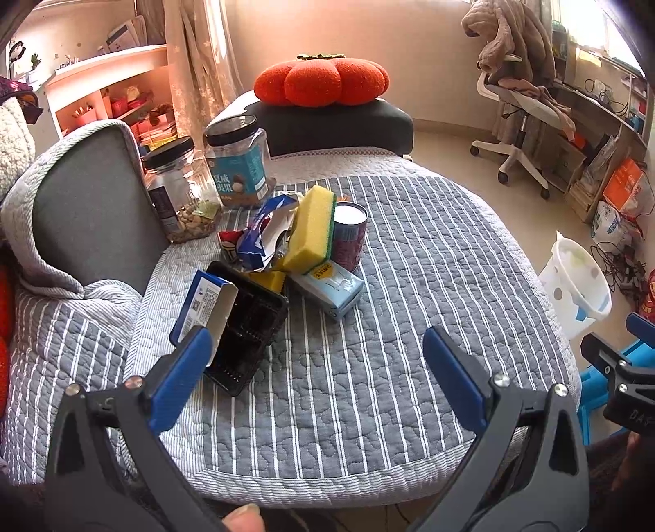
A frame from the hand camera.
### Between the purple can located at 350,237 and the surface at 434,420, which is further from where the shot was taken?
the purple can located at 350,237

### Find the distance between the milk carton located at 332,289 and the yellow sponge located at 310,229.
75 millimeters

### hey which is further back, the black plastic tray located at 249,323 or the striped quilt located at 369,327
the striped quilt

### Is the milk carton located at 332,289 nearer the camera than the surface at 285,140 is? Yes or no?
yes

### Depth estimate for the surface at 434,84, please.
1260 millimeters

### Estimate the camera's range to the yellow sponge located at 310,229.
251 millimeters

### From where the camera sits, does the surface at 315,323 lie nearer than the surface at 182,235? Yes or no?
yes

